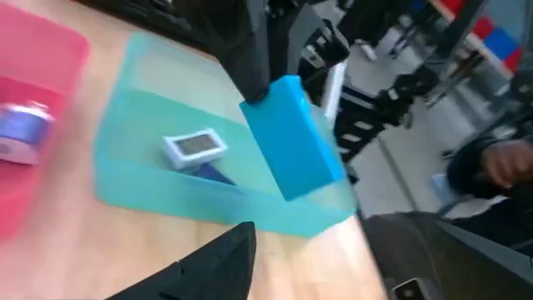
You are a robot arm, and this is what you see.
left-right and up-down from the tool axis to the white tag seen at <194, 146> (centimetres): left: 13, down: 3
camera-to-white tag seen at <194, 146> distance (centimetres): 33
